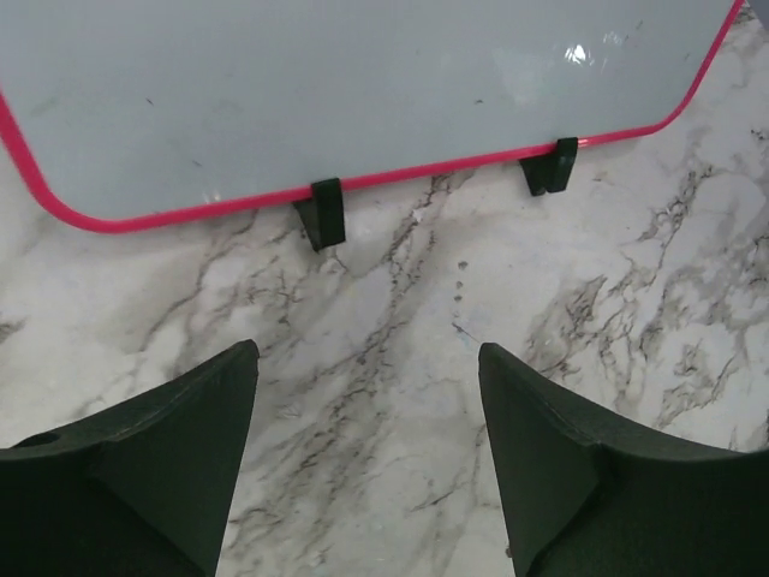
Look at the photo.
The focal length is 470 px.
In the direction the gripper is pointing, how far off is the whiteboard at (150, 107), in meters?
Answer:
0.073 m
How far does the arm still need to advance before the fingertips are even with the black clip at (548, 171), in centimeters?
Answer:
14.5 cm
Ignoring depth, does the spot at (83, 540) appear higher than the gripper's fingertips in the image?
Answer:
No
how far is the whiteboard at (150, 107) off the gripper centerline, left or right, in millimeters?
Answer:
Left: 76 mm
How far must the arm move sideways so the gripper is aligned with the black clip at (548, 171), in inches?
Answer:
Right: 3.9 in
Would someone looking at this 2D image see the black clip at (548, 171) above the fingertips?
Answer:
Yes
